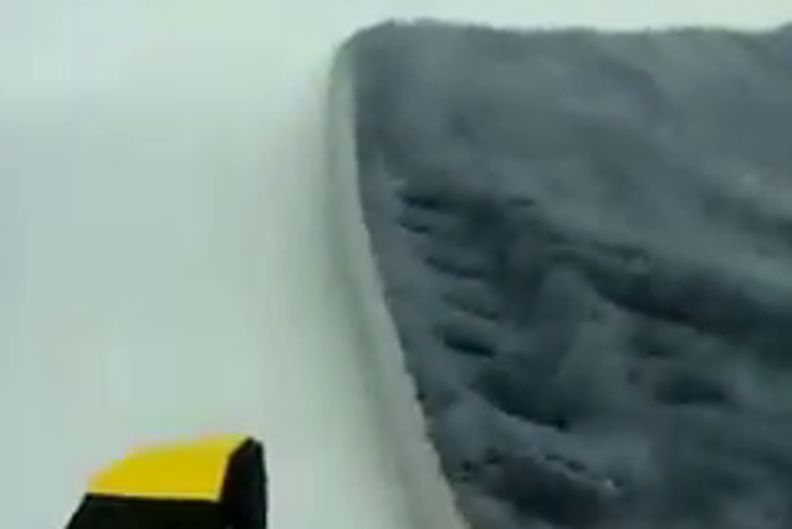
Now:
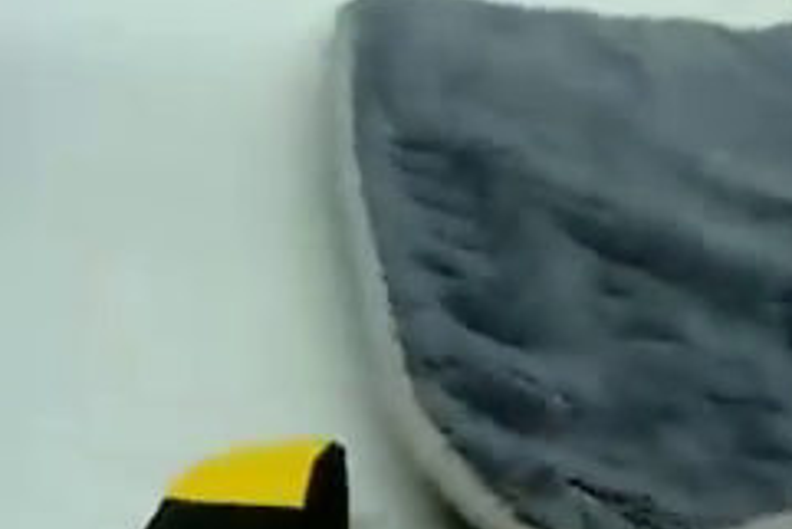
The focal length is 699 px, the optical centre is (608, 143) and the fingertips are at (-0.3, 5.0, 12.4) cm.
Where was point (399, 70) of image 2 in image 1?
[403, 115]
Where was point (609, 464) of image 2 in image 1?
out of view
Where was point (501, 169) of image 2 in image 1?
[521, 223]
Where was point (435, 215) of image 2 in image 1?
[450, 279]
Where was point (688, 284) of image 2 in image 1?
[730, 333]
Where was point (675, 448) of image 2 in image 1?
[734, 522]
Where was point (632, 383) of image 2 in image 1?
[683, 454]
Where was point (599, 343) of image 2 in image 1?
[644, 413]
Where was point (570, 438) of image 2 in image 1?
out of view
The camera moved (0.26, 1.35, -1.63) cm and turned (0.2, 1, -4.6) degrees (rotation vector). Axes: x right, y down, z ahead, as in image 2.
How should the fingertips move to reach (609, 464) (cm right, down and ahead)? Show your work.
In image 1: out of view, so can't triangulate
Depth ≈ 13.4 cm
Right of the camera ≈ 0.0 cm
Down from the camera ≈ 6.7 cm
From the fingertips = (right, down, depth) - fingertips = (0.0, 6.7, 13.4) - (-0.3, 5.0, 12.4) = (0.3, 1.7, 1.0) cm
Would the fingertips close on that exact spot? maybe
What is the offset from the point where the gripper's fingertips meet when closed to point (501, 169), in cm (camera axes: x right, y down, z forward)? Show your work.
In image 1: (521, 223)
Lens distortion: small
With the camera's turn undone = (521, 223) rotated by (-0.2, -1, 4.6) degrees = (502, 218)
Disparity in y = 218 - 169 = 49 px
Pixels from centre = 218 - 143 = 75 px
Depth = (focal length · move down - pixels from centre · move ahead) / disparity = (699 · 1.35 - 75 · (-1.63)) / 49 = (943.65 - (-122.25)) / 49 = 1065.9 / 49 = 21.8 cm
Right of the camera = (x - centre x) · depth / focal length = (501 - 608) · 21.8 / 699 = -3.3 cm
Down from the camera = (y - centre y) · depth / focal length = (169 - 143) · 21.8 / 699 = 0.8 cm
From the fingertips = (right, down, depth) - fingertips = (-3.3, 0.8, 21.8) - (-0.3, 5.0, 12.4) = (-3.0, -4.2, 9.4) cm
Would the fingertips close on that exact spot? no
